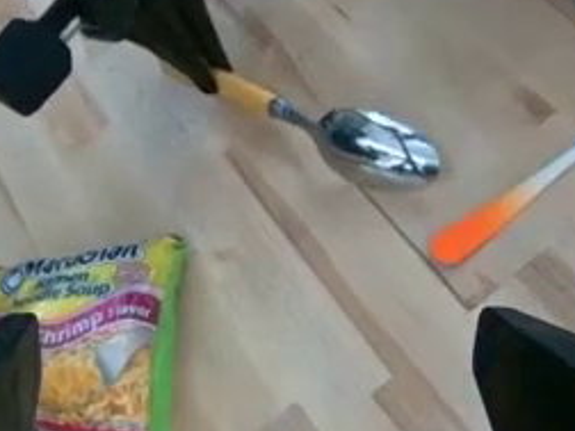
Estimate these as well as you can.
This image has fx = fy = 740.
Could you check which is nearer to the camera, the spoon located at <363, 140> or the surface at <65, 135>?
spoon located at <363, 140>
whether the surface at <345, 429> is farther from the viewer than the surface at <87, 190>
No
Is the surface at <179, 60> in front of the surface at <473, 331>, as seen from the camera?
No
